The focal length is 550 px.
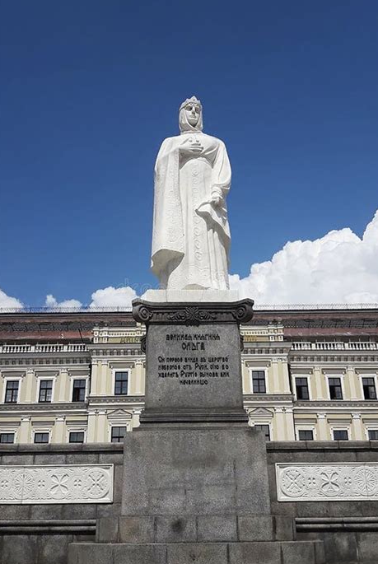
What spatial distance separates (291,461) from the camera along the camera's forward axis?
29.1 feet

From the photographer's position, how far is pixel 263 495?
27.2ft

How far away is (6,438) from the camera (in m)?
47.4

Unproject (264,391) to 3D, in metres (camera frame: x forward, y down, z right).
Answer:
(47.72, 9.43, 6.52)

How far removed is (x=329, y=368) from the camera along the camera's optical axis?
162ft

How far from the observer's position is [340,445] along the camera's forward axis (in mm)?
8998

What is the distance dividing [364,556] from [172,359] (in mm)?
4133

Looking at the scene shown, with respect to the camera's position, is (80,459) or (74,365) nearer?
(80,459)

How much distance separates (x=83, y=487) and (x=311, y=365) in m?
42.8

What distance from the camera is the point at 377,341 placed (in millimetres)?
52002

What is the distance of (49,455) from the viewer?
8.87 metres

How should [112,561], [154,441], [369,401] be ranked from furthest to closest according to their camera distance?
[369,401] → [154,441] → [112,561]

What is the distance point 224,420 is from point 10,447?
3.51 m

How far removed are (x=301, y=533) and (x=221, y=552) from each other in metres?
1.66

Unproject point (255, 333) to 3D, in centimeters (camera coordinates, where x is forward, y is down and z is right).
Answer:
(5076, 475, 611)

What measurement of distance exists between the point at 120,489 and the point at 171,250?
434 centimetres

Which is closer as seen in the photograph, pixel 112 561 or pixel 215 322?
pixel 112 561

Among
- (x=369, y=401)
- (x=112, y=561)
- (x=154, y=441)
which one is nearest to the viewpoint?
(x=112, y=561)

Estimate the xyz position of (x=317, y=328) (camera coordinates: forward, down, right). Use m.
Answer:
(58.98, 4.99, 13.67)

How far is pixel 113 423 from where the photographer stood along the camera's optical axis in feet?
153

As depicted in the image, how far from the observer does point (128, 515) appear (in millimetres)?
8131

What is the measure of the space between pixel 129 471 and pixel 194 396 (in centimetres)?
159

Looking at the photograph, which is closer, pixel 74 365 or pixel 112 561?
pixel 112 561
